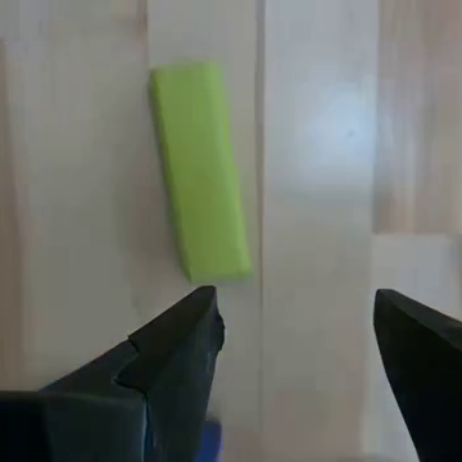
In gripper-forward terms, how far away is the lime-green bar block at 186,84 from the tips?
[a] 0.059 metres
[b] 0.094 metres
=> [a]
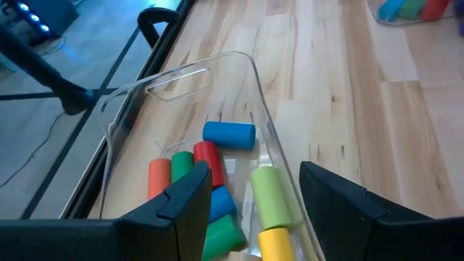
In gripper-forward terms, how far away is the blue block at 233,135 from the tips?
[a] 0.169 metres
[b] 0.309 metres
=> [a]
